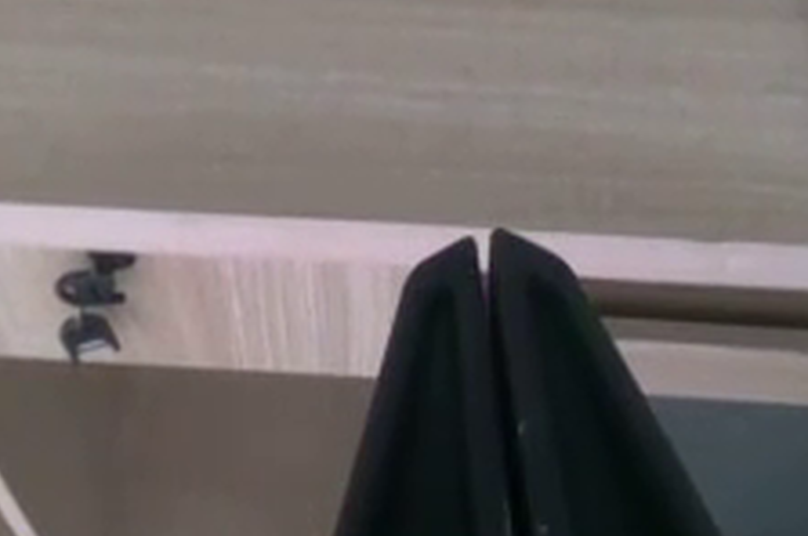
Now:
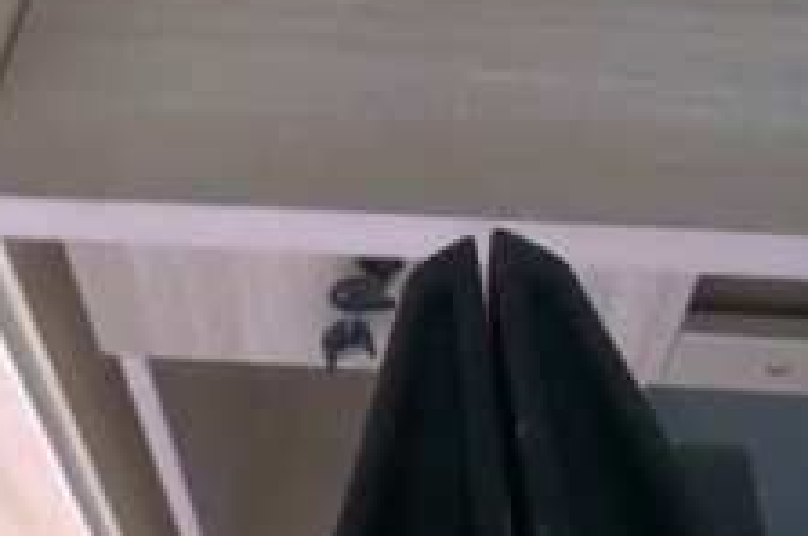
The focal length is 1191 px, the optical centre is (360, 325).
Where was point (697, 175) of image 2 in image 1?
[411, 168]
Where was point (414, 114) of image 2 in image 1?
[139, 108]
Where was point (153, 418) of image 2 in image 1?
out of view
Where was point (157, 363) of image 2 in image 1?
out of view
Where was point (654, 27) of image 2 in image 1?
[395, 21]
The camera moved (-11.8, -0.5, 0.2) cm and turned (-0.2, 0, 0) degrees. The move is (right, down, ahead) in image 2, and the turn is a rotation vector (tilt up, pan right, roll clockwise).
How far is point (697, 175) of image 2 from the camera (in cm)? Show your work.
In image 1: (411, 168)
Lens distortion: small
With the camera's turn undone = (411, 168) rotated by (0.2, 0, 0) degrees = (411, 164)
Shift in x = 411 - 697 = -286 px
Pixels from centre = 411 - 360 = 51 px
Depth = (focal length × move right - pixels from centre × move ahead) / shift = (1191 × (-11.8) - 51 × 0.2) / (-286) = (-14053.8 - 10.2) / (-286) = -14064 / (-286) = 49.2 cm
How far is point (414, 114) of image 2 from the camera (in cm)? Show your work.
In image 1: (139, 108)
Lens distortion: small
With the camera's turn undone = (139, 108) rotated by (0.2, 0, 0) degrees = (139, 104)
Shift in x = 139 - 414 = -275 px
Pixels from centre = 139 - 360 = -221 px
Depth = (focal length × move right - pixels from centre × move ahead) / shift = (1191 × (-11.8) - (-221) × 0.2) / (-275) = (-14053.8 - (-44.2)) / (-275) = -14009.6 / (-275) = 50.9 cm
